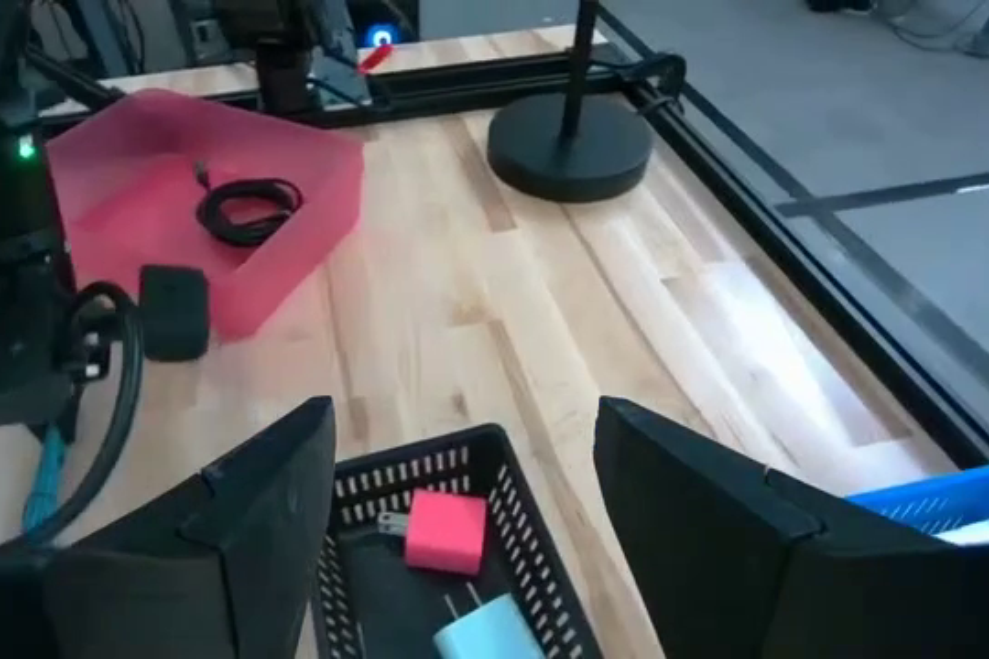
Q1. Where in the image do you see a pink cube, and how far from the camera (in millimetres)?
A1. <445, 528>, 308 millimeters

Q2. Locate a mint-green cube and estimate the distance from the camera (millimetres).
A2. <488, 630>, 276 millimeters

